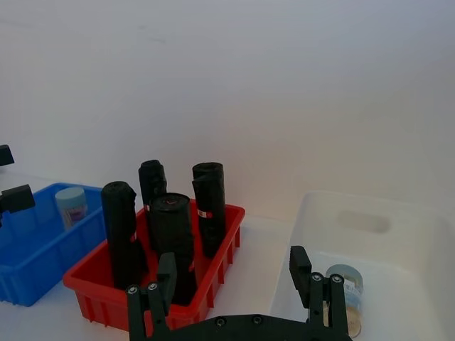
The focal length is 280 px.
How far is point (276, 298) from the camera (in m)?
0.267
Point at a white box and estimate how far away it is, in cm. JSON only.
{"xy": [399, 243], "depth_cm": 42.5}
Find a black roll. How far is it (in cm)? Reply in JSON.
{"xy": [207, 173], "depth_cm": 41.1}
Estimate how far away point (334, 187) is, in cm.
52.4
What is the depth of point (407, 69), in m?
0.419
